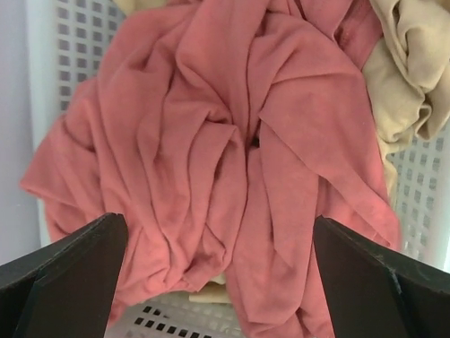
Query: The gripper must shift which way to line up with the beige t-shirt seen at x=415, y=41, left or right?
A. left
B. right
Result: B
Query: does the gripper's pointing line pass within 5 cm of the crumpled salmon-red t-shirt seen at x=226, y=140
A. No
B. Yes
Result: B
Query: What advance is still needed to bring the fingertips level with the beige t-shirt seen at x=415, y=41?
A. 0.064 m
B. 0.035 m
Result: A
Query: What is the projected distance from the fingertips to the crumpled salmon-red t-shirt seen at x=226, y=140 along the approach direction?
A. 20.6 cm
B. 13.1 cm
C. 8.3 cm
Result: C
